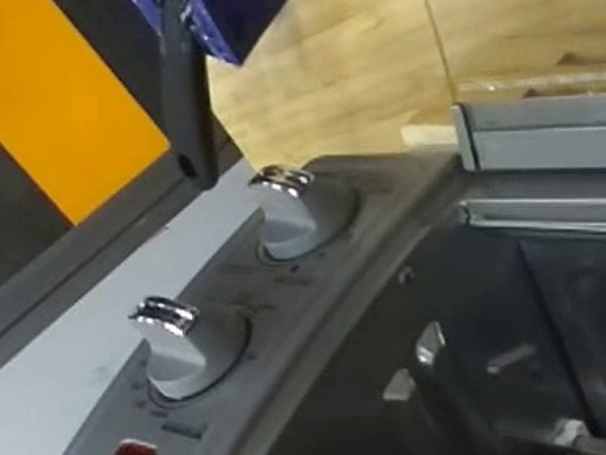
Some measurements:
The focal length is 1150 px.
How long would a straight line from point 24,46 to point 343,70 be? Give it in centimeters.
Looks like 203.6 cm.
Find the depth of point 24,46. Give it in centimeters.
It's 246.8 cm away.
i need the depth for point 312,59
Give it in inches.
The camera is 21.3 in from point 312,59.
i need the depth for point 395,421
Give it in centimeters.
Approximately 37.9 cm.
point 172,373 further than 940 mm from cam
Nope.
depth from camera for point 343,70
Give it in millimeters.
Maybe 528 mm.
